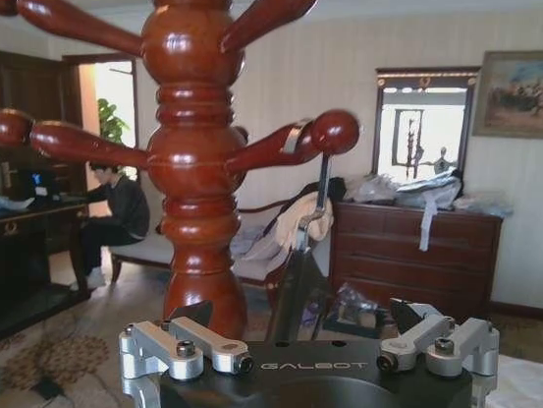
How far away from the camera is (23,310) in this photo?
2785mm

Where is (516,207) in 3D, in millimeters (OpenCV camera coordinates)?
(1910, 30, 2938)

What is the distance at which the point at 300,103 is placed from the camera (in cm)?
342.8

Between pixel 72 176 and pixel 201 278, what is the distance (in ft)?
14.831

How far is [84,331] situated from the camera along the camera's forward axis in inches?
104.91

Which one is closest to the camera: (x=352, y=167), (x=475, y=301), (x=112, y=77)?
(x=475, y=301)

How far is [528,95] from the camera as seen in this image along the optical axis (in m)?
2.789

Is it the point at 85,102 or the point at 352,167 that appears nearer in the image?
the point at 352,167

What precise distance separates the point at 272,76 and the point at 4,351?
2.865 m

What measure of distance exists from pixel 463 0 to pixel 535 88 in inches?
33.01

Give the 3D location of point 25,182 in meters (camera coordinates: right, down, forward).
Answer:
(-1.784, -0.155, 2.833)

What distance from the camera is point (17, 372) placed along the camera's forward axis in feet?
7.240

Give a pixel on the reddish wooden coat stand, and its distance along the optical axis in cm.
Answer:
(195, 174), 31.5 cm

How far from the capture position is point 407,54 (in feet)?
10.030

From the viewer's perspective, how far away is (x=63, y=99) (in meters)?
4.218

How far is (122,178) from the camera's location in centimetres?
331.0

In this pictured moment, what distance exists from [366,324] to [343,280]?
411 mm

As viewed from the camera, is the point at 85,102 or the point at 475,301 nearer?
the point at 475,301
